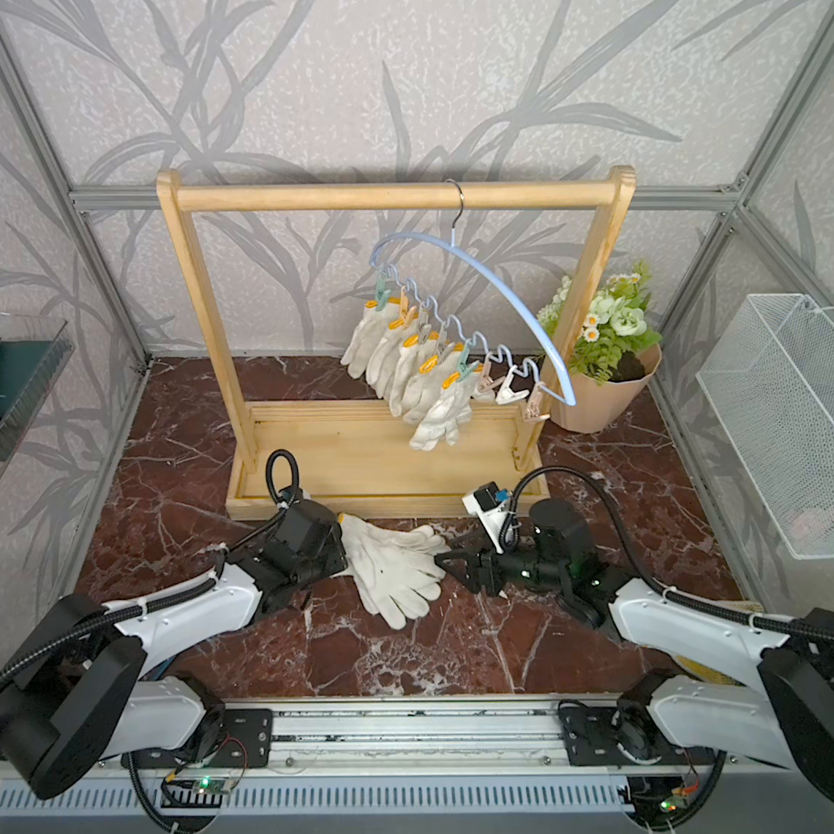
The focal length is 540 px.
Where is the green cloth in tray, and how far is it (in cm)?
(2, 387), 73.8 cm
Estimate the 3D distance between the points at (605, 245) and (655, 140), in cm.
40.5
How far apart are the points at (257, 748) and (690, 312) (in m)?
1.135
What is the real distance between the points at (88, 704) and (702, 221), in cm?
118.8
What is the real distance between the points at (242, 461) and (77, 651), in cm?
52.5
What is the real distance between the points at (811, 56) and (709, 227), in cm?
29.3
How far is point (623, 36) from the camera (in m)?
0.793
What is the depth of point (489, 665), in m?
0.815
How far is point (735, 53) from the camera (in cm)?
80.7
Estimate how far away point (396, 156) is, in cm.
93.1
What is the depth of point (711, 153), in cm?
92.1
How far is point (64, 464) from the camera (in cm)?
99.1
